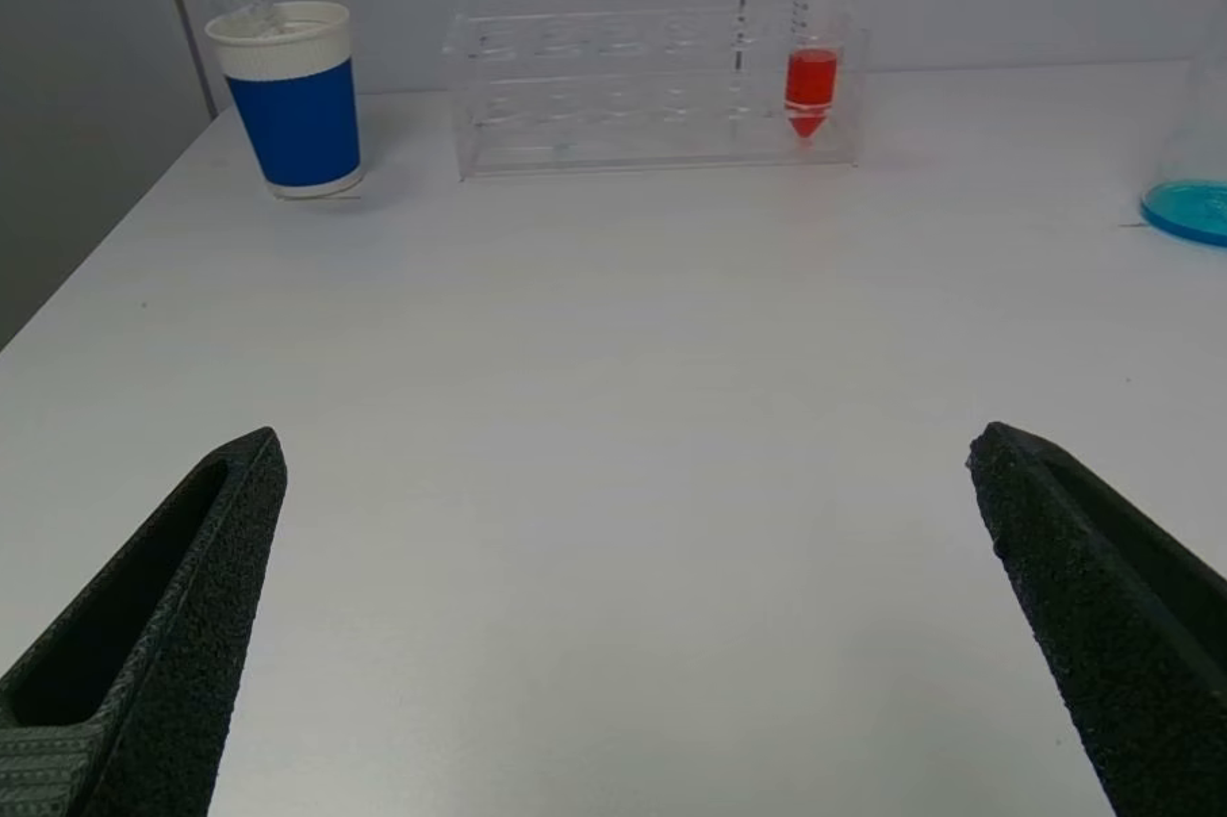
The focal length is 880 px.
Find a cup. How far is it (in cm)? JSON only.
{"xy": [280, 42], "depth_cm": 46.1}
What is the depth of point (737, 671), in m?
0.251
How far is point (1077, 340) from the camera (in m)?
0.371
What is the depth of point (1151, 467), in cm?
30.8
